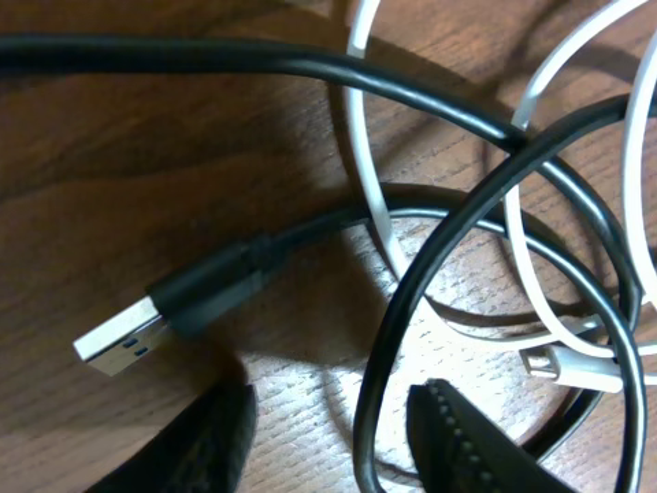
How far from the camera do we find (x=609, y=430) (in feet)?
0.440

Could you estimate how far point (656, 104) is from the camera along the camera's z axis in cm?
8.4

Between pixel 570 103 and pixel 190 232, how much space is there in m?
0.080

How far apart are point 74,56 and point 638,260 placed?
0.102m

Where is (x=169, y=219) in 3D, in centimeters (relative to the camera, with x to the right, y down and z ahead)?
(-2.8, -0.5, 7.9)

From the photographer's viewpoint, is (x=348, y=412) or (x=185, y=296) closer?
(x=185, y=296)

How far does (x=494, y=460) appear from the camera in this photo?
62mm

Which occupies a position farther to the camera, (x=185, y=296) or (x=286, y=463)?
(x=286, y=463)

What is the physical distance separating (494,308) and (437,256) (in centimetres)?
3.7

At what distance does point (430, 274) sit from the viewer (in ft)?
0.257

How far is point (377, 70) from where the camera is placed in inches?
2.89

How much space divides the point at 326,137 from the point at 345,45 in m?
0.016

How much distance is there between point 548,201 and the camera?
0.322ft

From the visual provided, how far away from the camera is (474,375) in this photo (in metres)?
0.112

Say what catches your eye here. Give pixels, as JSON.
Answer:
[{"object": "long thin black cable", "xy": [96, 58]}, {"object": "shorter thin white cable", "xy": [353, 123]}]

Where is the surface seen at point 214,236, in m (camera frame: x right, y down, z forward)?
(-0.021, -0.002, 0.083)

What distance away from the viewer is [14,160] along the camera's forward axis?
7.0 centimetres
